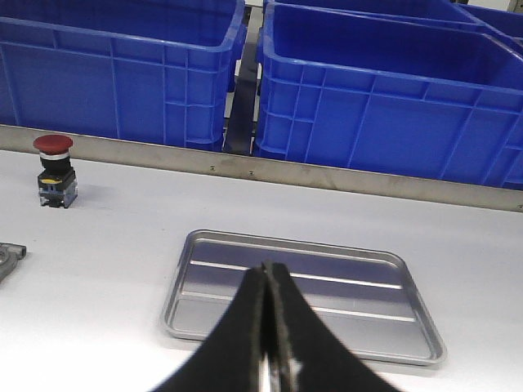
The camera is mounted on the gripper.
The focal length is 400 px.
Please report the distance between the fingertips and the tray at column 310, row 286. Answer in a sentence.
The distance from the fingertips to the tray at column 310, row 286 is 28.9 centimetres.
